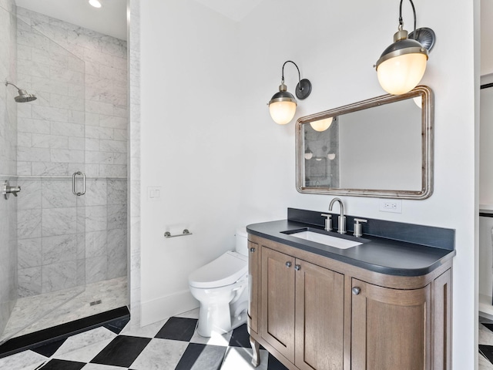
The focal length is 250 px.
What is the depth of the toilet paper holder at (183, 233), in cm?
218.9
